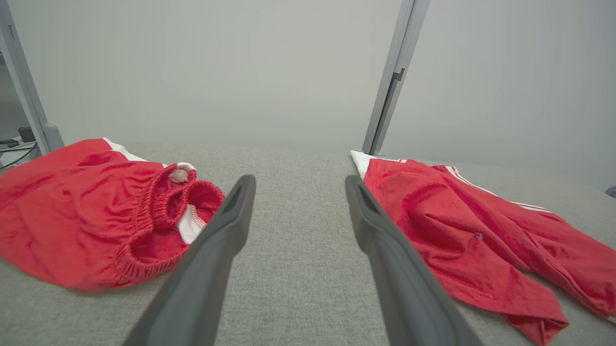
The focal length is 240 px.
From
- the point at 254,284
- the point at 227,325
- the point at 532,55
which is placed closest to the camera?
the point at 227,325

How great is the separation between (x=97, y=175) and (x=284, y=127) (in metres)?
0.509

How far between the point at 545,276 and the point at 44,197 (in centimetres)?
48.9

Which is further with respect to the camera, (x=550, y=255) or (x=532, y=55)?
(x=532, y=55)

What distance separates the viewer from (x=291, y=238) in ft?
0.792

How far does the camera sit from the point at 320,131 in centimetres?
72.3

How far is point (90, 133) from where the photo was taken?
70.2cm

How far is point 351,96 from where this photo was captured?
673 millimetres

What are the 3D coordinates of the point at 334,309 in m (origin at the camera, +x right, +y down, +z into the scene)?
(0.023, 0.113, 0.187)

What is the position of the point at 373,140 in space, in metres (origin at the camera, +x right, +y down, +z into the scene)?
(0.218, -0.089, 0.756)

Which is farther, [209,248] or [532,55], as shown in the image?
[532,55]

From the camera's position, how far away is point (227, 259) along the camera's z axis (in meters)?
0.072

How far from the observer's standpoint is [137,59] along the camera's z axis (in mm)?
601

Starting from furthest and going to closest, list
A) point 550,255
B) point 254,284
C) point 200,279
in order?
point 550,255 → point 254,284 → point 200,279

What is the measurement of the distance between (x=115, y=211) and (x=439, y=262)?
0.300 metres

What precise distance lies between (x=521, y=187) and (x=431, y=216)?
34.7 cm

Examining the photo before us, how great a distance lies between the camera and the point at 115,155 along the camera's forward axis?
11.92 inches

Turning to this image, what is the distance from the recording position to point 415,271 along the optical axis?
6.3 cm

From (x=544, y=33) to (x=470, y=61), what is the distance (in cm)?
20.9

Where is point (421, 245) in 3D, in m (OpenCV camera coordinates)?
(0.108, 0.072, 0.217)

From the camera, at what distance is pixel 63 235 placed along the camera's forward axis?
0.646 ft

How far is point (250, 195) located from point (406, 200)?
0.190m
